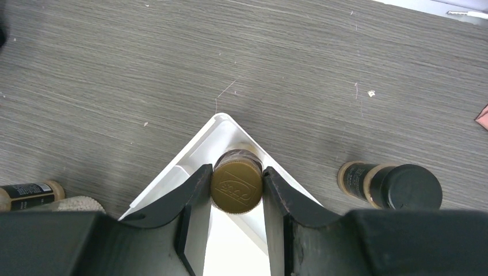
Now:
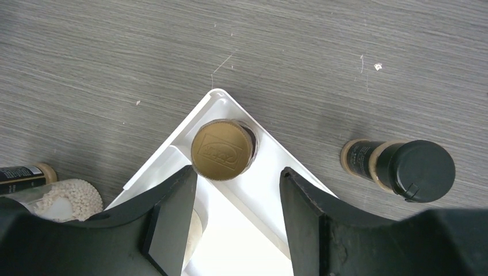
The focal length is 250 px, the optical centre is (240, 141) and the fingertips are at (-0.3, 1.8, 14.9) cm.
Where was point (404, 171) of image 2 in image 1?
[394, 193]
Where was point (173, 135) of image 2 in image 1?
[179, 155]
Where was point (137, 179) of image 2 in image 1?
[144, 196]
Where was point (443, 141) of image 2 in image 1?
[434, 163]
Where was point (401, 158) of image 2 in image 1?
[392, 181]
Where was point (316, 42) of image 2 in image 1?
[313, 71]
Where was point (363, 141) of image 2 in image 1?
[359, 163]
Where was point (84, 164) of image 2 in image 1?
[92, 181]
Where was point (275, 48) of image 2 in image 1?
[275, 75]
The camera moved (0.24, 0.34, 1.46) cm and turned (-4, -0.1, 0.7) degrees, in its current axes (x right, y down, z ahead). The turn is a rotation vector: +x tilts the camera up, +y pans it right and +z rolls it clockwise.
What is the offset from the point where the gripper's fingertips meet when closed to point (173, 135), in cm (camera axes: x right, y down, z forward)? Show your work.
Same point in image 1: (179, 155)
Lens distortion: small
Without the rotation = (179, 155) rotated by (4, 0.1, -0.7) degrees = (180, 138)
Parallax in x = 180 − 173 = 7 px, too small to triangulate
Depth ≈ 23.4 cm
Right of the camera = (x − centre x) × depth ÷ focal length = (173 − 240) × 23.4 ÷ 250 = -6.3 cm
Down from the camera = (y − centre y) × depth ÷ focal length = (135 − 141) × 23.4 ÷ 250 = -0.6 cm
Offset = (right, down, depth) − fingertips = (-6.3, -0.6, 23.4) − (-0.3, 1.8, 14.9) = (-6.0, -2.4, 8.5) cm
Would closing now pinch that exact spot? no
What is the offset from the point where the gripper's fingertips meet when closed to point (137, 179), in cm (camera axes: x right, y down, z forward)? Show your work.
Same point in image 1: (144, 196)
Lens distortion: small
Without the rotation = (144, 196) rotated by (4, 0.1, -0.7) degrees = (146, 179)
Parallax in x = 146 − 137 = 9 px, too small to triangulate
Depth ≈ 23.7 cm
Right of the camera = (x − centre x) × depth ÷ focal length = (137 − 240) × 23.7 ÷ 250 = -9.8 cm
Down from the camera = (y − centre y) × depth ÷ focal length = (179 − 141) × 23.7 ÷ 250 = 3.6 cm
Offset = (right, down, depth) − fingertips = (-9.8, 3.6, 23.7) − (-0.3, 1.8, 14.9) = (-9.5, 1.8, 8.8) cm
Would closing now pinch that exact spot? no
